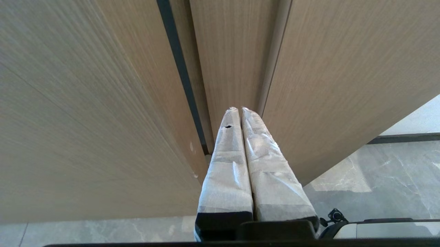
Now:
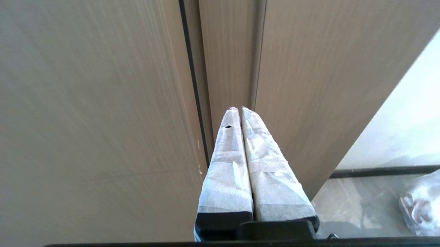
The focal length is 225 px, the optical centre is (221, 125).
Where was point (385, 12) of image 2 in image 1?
out of view
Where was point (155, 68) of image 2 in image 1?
[103, 94]
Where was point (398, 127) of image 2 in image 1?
hidden
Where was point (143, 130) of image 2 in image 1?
[113, 151]
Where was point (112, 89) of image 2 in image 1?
[48, 117]
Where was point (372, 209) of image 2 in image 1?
[377, 179]
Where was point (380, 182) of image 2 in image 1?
[388, 151]
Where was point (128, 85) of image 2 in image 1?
[69, 113]
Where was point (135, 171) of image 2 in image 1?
[117, 179]
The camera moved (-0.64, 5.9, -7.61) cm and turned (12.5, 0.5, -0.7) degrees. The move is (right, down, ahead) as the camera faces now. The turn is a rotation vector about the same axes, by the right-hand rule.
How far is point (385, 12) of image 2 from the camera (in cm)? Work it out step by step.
In image 1: out of view, so can't triangulate
Depth ≈ 20.7 cm
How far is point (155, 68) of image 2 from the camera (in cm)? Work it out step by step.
In image 1: (103, 94)
Lens distortion: small
Without the rotation = (103, 94) rotated by (-12.5, -0.5, 0.7) degrees = (101, 142)
Shift in y = 142 − 68 = 74 px
Pixels from centre = 142 − 125 = 17 px
Depth = (focal length × move down − pixels from centre × move ahead) / shift = (225 × 5.9 − 17 × (-7.61)) / 74 = (1327.5 − (-129.37)) / 74 = 1456.87 / 74 = 19.7 cm
